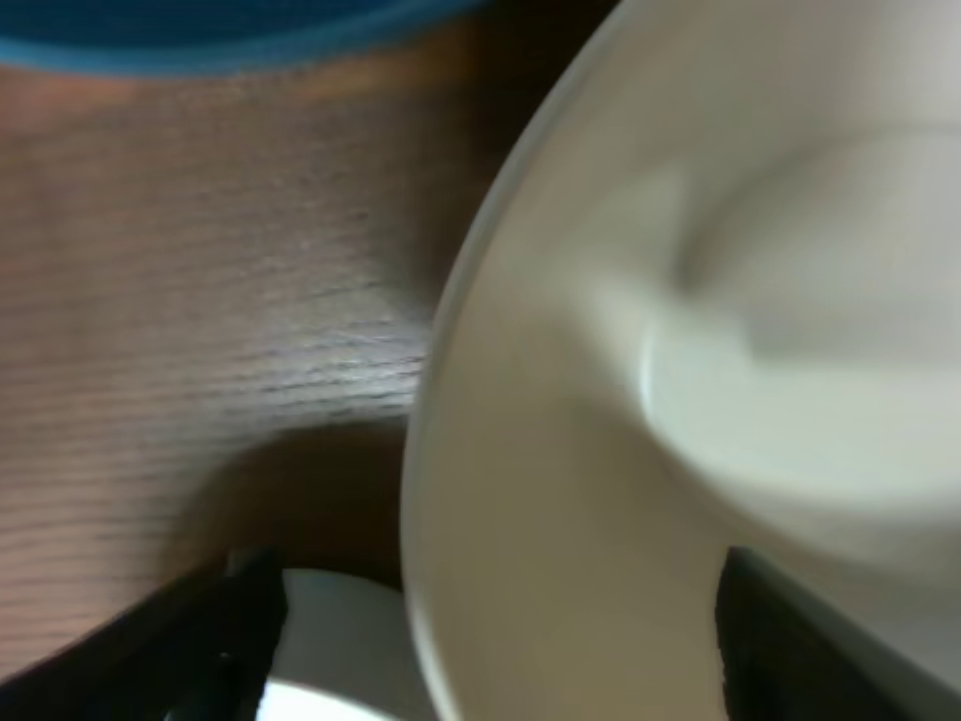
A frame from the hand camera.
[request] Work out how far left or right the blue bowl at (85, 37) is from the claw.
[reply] Left by 7.6 cm
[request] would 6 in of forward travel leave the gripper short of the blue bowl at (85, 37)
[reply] No
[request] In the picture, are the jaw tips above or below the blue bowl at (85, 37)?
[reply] Below
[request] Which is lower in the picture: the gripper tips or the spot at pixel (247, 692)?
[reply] The spot at pixel (247, 692)
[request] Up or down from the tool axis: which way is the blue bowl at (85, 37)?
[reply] Up
